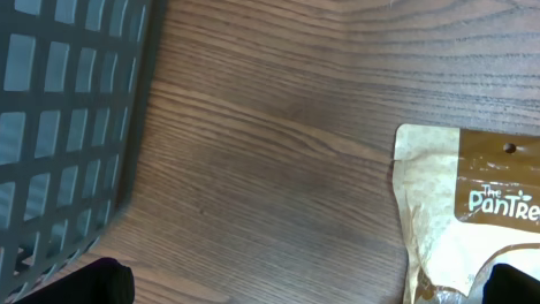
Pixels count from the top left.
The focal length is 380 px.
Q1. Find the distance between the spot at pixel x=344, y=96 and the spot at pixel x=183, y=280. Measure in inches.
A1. 8.4

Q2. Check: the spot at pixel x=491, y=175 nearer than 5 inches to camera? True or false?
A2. false

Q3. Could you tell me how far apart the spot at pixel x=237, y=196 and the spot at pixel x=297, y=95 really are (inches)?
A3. 3.8

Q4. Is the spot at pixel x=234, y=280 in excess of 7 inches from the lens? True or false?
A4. true

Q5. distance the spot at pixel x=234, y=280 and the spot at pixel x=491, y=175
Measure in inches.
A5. 8.7

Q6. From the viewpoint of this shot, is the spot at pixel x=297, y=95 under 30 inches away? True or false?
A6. true

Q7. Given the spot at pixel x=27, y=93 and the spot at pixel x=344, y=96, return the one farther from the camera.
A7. spot at pixel x=344, y=96

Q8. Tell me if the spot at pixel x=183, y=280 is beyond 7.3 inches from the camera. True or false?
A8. true

